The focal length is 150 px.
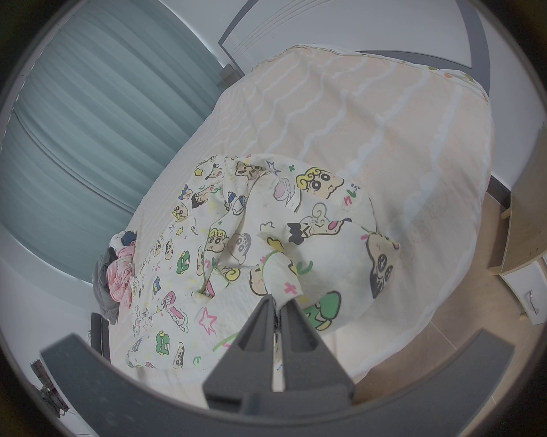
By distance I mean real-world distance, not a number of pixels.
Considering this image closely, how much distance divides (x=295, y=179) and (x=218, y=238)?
0.13 metres

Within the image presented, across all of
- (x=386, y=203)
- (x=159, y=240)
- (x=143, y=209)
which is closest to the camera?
(x=386, y=203)

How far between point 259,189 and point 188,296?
0.20 metres

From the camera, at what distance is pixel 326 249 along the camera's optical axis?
4.04 inches

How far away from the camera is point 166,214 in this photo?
429 mm

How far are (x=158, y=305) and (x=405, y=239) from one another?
40.8 cm

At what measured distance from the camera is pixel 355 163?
14.8 centimetres

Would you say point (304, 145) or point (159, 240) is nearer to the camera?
point (304, 145)

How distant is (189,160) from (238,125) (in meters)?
0.33

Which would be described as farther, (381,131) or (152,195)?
(152,195)

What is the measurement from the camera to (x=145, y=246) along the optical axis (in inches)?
17.28

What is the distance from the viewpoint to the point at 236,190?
9.01 inches

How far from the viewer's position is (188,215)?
1.004ft

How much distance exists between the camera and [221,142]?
41.9 centimetres

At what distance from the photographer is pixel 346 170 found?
0.497 ft

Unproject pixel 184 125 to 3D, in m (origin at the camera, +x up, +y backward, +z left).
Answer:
(0.905, -1.150, 0.859)

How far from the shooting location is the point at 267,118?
0.953ft

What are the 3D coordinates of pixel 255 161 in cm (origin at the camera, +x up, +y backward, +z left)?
(8.2, -20.5, 2.6)

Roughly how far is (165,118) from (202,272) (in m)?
1.56

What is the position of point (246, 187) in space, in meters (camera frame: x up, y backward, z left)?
(0.049, -0.225, 0.042)

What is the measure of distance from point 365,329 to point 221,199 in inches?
10.53

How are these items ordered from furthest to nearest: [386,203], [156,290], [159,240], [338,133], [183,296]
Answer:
1. [159,240]
2. [156,290]
3. [183,296]
4. [338,133]
5. [386,203]

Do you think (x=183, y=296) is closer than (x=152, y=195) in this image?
Yes
